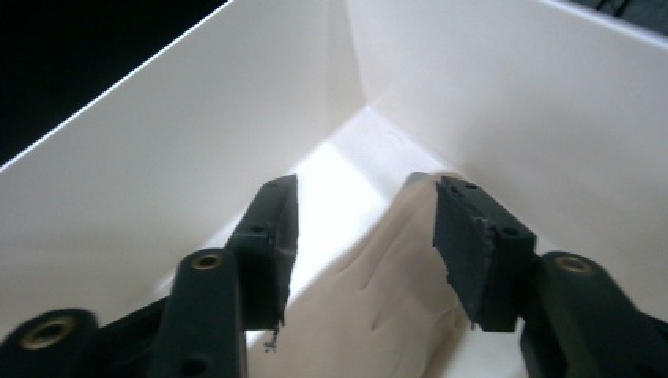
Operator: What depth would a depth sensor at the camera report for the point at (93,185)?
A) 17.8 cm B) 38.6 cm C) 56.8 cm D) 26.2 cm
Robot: A)
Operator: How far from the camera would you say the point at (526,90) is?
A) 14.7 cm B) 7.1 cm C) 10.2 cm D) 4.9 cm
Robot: A)
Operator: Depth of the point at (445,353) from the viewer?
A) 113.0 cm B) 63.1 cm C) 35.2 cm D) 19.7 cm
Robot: D)
